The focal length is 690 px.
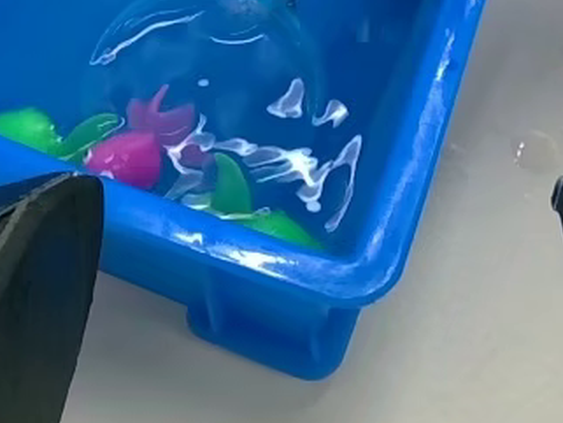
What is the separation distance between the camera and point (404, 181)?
0.485 ft

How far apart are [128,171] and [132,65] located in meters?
0.043

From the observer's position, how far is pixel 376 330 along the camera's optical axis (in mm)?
205

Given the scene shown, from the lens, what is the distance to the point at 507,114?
0.247 meters

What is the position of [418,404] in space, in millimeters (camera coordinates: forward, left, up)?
(198, -39, -55)

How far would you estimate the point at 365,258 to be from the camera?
0.455 feet

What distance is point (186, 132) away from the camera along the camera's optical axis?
21.1cm

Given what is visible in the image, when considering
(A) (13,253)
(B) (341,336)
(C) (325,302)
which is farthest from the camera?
(B) (341,336)

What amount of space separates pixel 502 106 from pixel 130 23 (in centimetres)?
13.3

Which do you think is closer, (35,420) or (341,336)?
(35,420)

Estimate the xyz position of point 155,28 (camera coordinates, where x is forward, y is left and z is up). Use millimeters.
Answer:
(228, 41, 60)

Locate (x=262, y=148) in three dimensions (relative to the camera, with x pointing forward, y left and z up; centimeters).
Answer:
(21.3, 0.6, 1.9)

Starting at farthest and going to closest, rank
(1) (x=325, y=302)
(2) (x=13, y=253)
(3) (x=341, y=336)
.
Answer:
(3) (x=341, y=336), (1) (x=325, y=302), (2) (x=13, y=253)

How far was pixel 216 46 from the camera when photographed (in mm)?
225

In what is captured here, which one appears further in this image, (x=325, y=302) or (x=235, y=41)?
(x=235, y=41)

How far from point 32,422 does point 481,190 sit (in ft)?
0.610

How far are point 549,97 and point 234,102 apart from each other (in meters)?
0.120

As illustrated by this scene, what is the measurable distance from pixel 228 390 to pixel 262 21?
0.392ft

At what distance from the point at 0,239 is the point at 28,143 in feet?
0.453

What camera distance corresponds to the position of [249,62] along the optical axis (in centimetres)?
22.4

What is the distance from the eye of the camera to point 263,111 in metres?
0.218

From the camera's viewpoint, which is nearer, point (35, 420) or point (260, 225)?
point (35, 420)

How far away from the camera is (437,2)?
179mm
